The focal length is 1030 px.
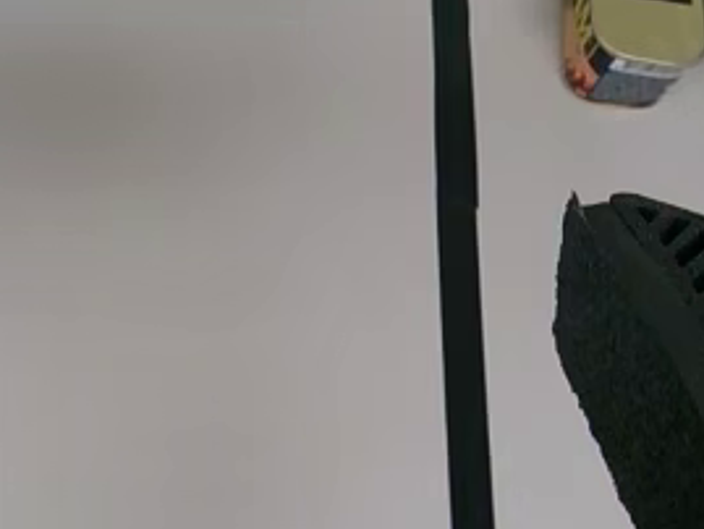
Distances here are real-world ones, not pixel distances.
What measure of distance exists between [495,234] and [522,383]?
69mm

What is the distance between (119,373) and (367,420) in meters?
0.106

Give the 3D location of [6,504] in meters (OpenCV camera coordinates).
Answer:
(-0.137, 0.095, 0.409)

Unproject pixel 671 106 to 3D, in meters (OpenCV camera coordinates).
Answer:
(0.157, -0.079, 0.515)

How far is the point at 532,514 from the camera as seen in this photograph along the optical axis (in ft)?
1.440

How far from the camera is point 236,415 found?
0.434 metres

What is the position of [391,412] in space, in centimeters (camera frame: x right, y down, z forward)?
(1.6, 6.1, 44.4)

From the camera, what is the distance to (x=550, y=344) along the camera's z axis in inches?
18.11

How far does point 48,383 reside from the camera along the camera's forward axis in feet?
1.401

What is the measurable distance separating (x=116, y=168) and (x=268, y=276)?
0.086 m

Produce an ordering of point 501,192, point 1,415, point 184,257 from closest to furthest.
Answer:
point 1,415
point 184,257
point 501,192

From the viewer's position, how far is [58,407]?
424 mm

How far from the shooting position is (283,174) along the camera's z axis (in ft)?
1.552

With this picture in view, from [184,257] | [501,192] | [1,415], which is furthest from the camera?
[501,192]

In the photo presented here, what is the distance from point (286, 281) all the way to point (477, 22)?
0.169 meters

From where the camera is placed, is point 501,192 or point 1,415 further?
point 501,192

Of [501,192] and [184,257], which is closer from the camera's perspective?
[184,257]

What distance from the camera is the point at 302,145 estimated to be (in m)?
0.479

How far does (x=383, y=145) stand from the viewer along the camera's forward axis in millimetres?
485

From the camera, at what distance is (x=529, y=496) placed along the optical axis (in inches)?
17.37

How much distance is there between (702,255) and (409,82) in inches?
15.99
